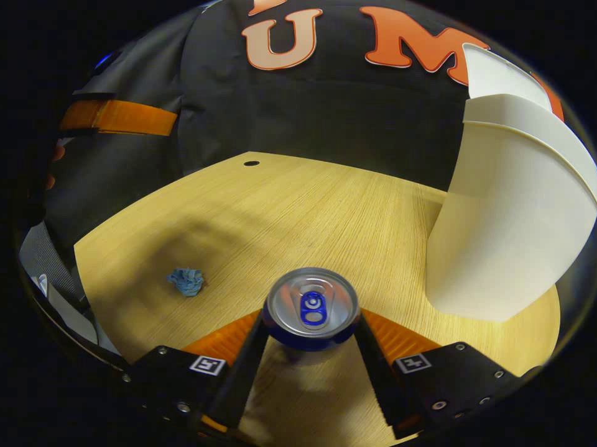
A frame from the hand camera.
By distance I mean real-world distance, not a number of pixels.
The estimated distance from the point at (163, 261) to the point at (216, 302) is 12.6 centimetres.
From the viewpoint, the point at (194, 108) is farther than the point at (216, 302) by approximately 36.8 centimetres.
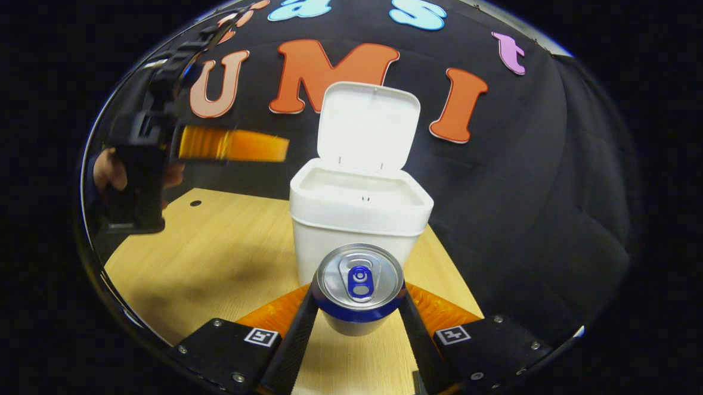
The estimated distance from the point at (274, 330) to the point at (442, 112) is 62.8 centimetres.
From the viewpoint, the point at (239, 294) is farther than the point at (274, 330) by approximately 21.6 centimetres.
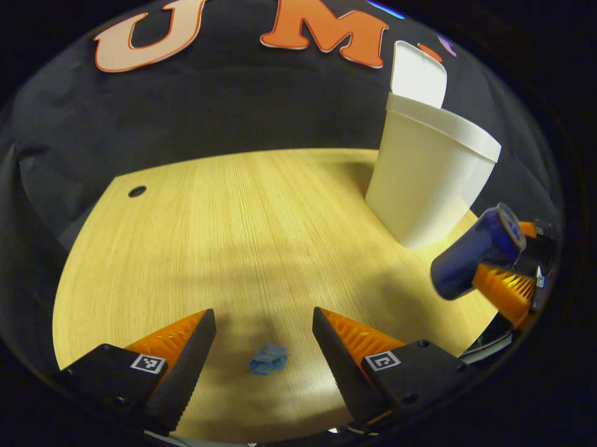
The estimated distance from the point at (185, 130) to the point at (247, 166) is 20.2 centimetres.
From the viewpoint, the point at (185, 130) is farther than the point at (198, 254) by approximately 10.3 centimetres.
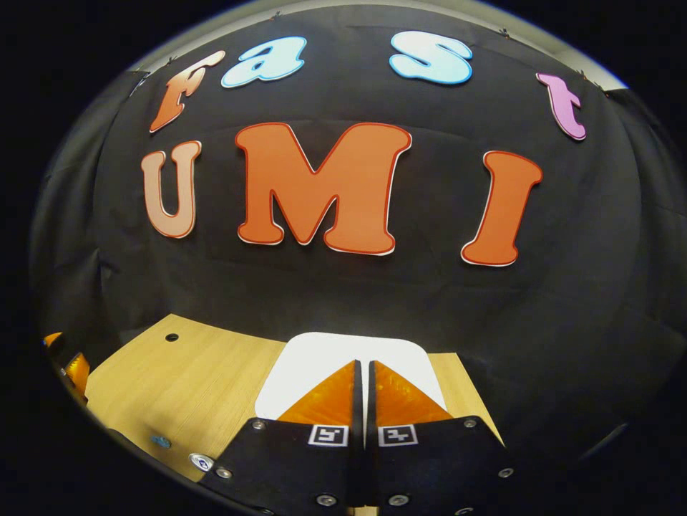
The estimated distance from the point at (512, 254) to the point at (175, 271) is 90.6 centimetres.
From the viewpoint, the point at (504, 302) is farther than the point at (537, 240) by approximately 8.2 centimetres.
